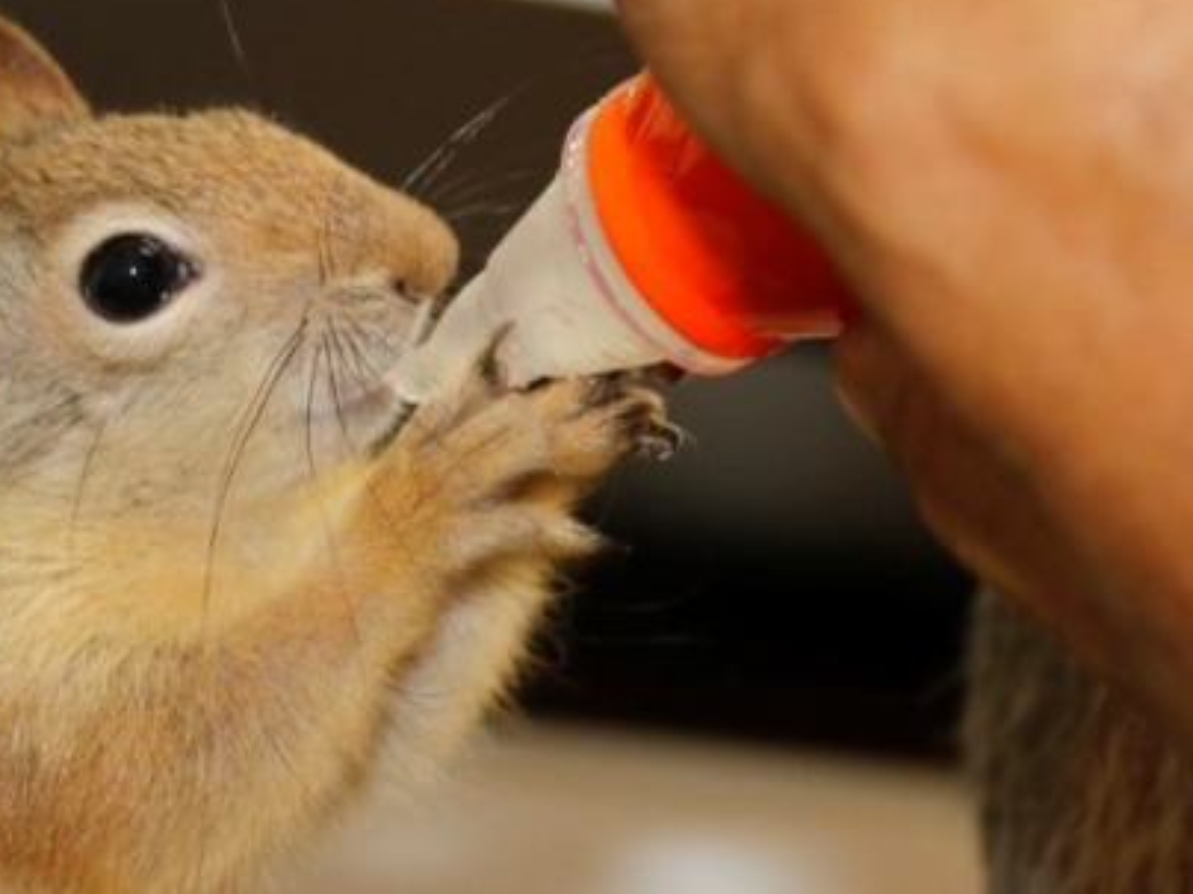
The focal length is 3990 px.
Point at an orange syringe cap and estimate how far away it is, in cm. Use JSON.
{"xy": [698, 237], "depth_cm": 26.1}
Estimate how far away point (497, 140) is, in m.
0.334
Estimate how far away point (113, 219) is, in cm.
32.3
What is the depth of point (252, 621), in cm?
30.7
